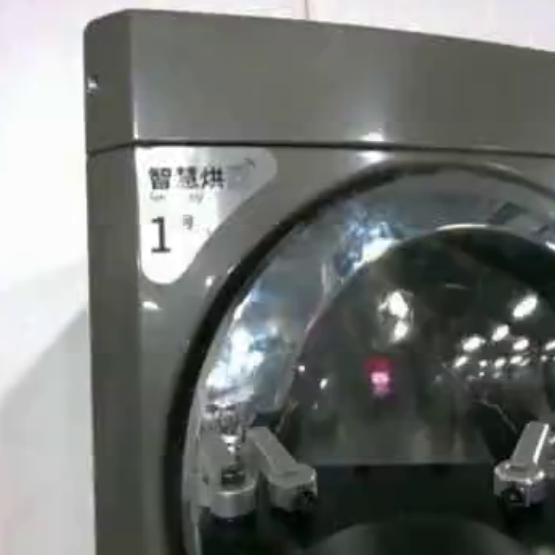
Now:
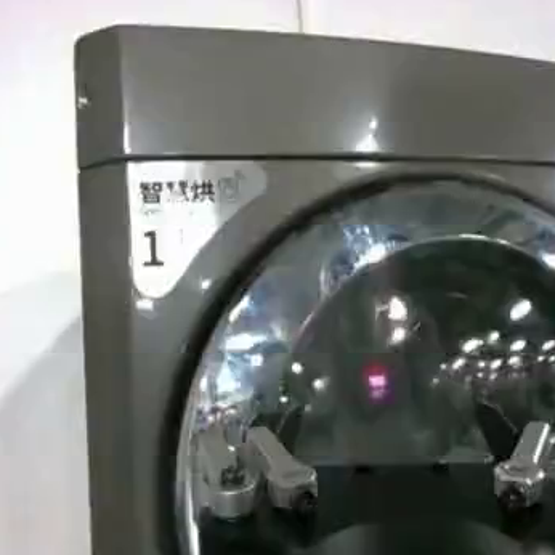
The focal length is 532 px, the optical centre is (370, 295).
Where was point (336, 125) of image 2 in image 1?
[344, 114]
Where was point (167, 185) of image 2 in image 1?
[176, 171]
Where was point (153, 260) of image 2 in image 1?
[161, 247]
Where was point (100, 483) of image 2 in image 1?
[104, 472]
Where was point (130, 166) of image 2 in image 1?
[139, 151]
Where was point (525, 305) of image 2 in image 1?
[532, 302]
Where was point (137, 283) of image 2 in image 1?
[145, 269]
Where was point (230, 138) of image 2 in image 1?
[240, 125]
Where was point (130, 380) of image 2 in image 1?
[136, 368]
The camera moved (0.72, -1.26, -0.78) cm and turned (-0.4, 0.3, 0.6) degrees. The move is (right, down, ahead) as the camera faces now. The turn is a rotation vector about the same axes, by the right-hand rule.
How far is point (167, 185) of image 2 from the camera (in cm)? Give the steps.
In image 1: (176, 171)
Lens distortion: small
With the camera's turn undone = (176, 171) rotated by (0.4, -0.3, -0.6) degrees = (171, 169)
Disparity in y = 169 − 185 = -16 px
Pixels from centre = 169 − 295 = -126 px
Depth = (focal length × move down − pixels from centre × move ahead) ÷ disparity = (532 × (-1.26) − (-126) × (-0.78)) ÷ (-16) = (-670.32 − 98.28) ÷ (-16) = -768.6 ÷ (-16) = 48.0 cm
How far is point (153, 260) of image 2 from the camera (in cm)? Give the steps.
In image 1: (161, 247)
Lens distortion: small
With the camera's turn undone = (161, 247) rotated by (0.4, -0.3, -0.6) degrees = (157, 245)
Disparity in y = 245 − 260 = -15 px
Pixels from centre = 245 − 295 = -50 px
Depth = (focal length × move down − pixels from centre × move ahead) ÷ disparity = (532 × (-1.26) − (-50) × (-0.78)) ÷ (-15) = (-670.32 − 39) ÷ (-15) = -709.32 ÷ (-15) = 47.3 cm
